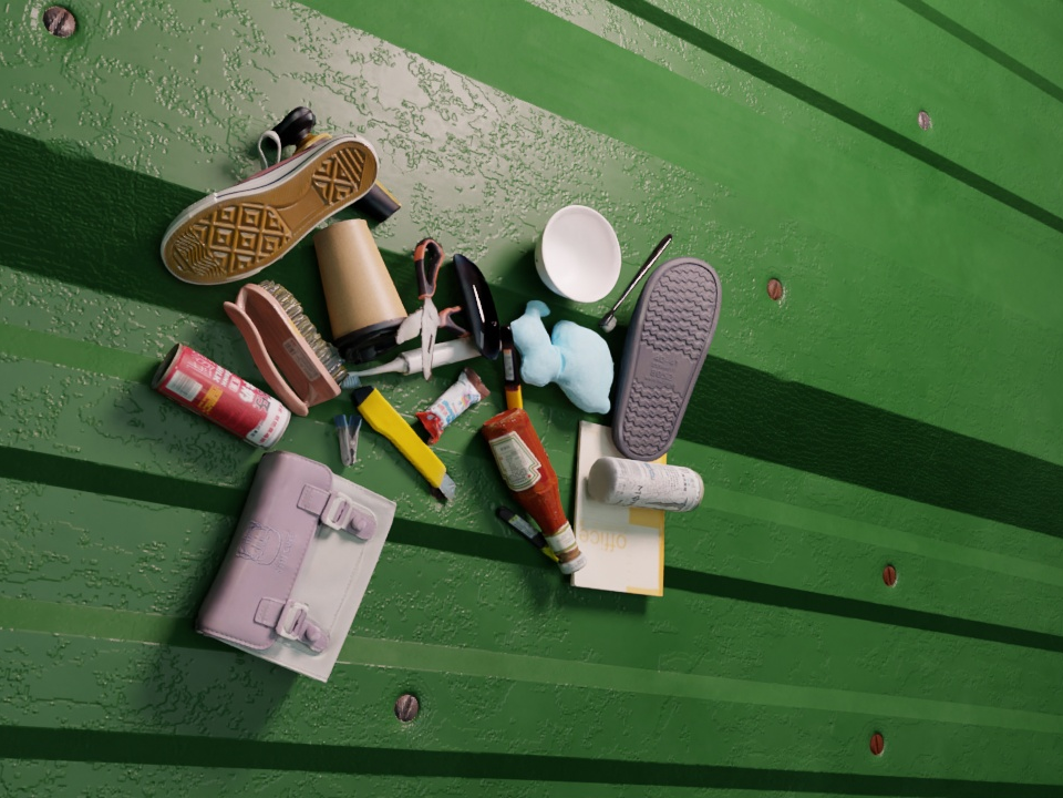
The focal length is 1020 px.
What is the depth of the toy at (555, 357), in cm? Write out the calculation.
Edges: (509, 325), (613, 383)
Actual size parallel to the image plane ≈ 14.5 cm
Apparent size = √((613 - 509)² + (383 - 325)²) = 119 px
Depth = focal length × actual size / apparent size = 1020 × 14.5 / 119 = 124.3 cm
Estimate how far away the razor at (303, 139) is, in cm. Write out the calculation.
Edges: (284, 116), (384, 221)
Actual size parallel to the image plane ≈ 15.9 cm
Apparent size = √((384 - 284)² + (221 - 116)²) = 145 px
Depth = focal length × actual size / apparent size = 1020 × 15.9 / 145 = 111.8 cm
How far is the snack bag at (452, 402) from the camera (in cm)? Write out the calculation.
Edges: (423, 430), (481, 378)
Actual size parallel to the image plane ≈ 9.0 cm
Apparent size = √((481 - 423)² + (430 - 378)²) = 78 px
Depth = focal length × actual size / apparent size = 1020 × 9.0 / 78 = 117.7 cm
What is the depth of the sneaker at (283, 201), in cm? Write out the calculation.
Edges: (163, 264), (378, 164)
Actual size parallel to the image plane ≈ 24.5 cm
Apparent size = √((378 - 163)² + (264 - 164)²) = 237 px
Depth = focal length × actual size / apparent size = 1020 × 24.5 / 237 = 105.4 cm
